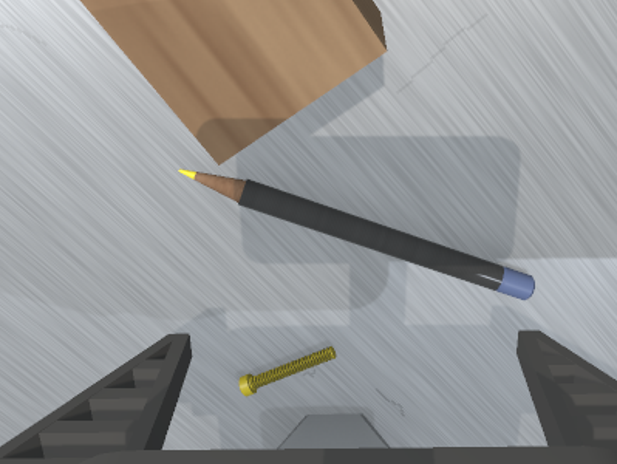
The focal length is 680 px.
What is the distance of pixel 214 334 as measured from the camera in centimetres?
20.9

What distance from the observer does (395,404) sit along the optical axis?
0.715 ft

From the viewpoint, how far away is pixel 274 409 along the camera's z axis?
0.727 ft

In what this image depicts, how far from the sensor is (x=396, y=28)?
0.533ft

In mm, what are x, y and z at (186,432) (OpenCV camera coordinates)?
(-39, 64, 228)

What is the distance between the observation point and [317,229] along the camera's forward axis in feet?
0.598

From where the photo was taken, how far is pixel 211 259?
0.646 feet

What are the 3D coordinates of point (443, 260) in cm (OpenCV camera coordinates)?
(3.7, 0.8, 18.4)

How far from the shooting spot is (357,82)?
169mm

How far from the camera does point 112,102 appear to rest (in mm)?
177
